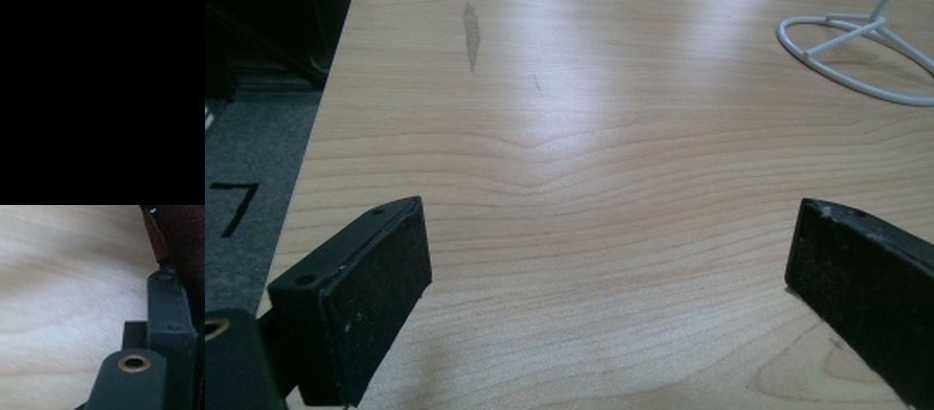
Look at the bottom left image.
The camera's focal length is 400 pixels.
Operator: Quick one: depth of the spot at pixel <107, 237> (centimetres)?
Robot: 13.5 cm
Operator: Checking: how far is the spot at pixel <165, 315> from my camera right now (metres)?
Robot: 0.080 m
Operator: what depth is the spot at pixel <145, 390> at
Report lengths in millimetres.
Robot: 65 mm
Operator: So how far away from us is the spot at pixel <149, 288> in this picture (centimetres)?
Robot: 9.2 cm
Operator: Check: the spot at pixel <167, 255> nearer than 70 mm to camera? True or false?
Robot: False
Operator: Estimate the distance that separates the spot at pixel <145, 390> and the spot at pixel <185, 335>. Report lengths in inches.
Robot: 0.6 in
